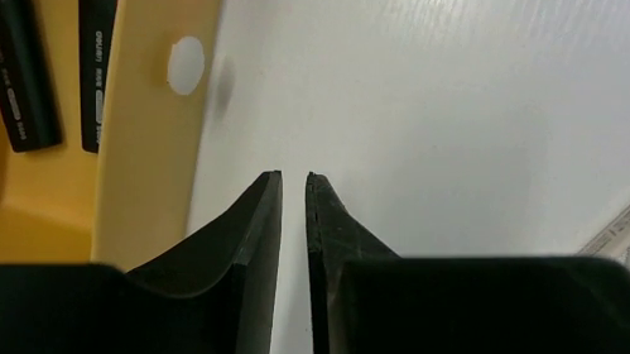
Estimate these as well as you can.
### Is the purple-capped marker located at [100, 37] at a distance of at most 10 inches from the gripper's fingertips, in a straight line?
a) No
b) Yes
b

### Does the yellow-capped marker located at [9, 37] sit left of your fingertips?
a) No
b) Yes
b

